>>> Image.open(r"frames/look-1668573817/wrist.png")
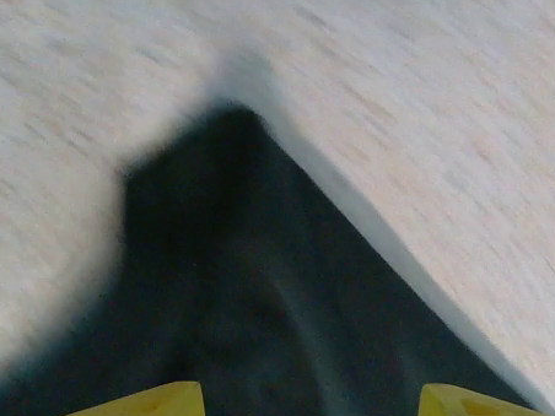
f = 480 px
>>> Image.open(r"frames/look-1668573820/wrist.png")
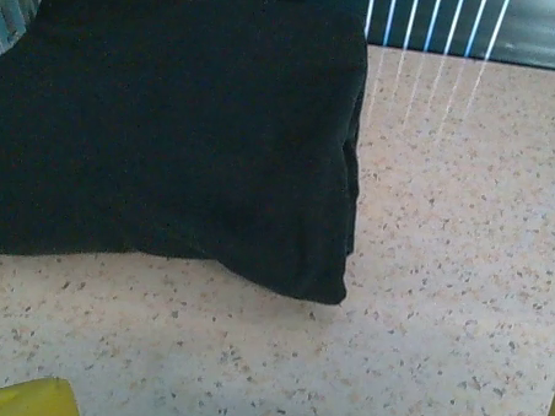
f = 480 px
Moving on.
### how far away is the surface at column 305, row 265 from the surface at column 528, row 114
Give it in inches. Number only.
10.2

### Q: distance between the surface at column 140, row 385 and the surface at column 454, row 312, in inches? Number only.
5.5

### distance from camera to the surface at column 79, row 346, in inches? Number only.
7.7

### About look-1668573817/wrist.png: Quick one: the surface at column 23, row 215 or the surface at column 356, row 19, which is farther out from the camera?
surface at column 356, row 19

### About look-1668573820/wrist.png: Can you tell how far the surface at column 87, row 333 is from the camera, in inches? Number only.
7.9

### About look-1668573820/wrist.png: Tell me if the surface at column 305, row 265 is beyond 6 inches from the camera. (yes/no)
yes

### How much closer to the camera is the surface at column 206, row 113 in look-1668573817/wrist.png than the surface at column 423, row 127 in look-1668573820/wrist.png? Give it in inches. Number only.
6.5

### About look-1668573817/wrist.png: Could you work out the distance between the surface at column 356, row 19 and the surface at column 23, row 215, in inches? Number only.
5.3

